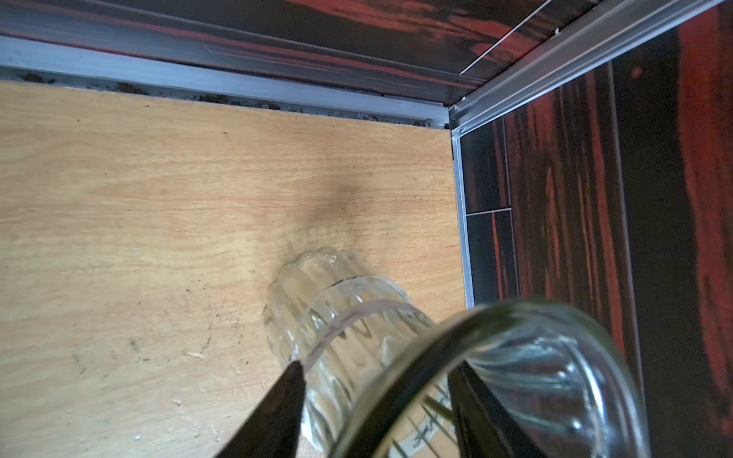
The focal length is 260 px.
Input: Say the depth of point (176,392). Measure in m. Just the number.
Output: 0.200
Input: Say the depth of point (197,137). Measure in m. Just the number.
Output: 0.217
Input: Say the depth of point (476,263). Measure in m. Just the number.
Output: 0.352
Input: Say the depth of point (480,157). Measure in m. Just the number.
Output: 0.359
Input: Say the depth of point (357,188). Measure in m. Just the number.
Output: 0.277
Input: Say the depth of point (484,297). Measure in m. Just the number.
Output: 0.359
